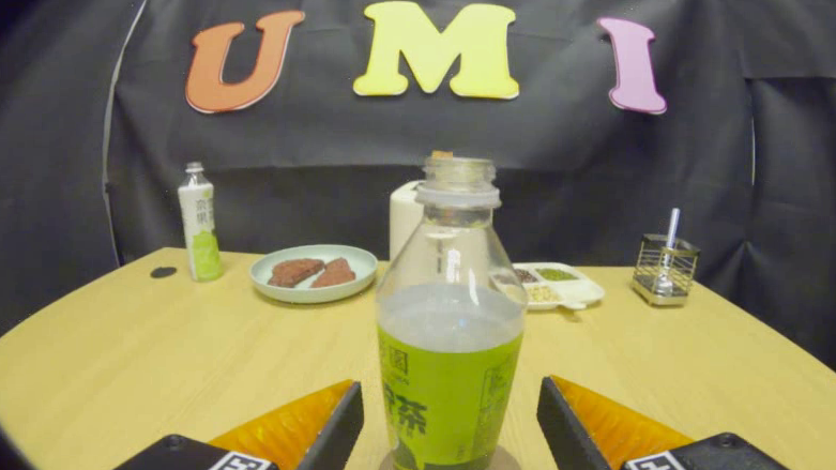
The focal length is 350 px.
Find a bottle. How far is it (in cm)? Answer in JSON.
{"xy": [452, 297], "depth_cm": 12.2}
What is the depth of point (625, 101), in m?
0.63
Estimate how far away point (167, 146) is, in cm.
58.9
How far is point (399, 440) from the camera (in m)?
0.14
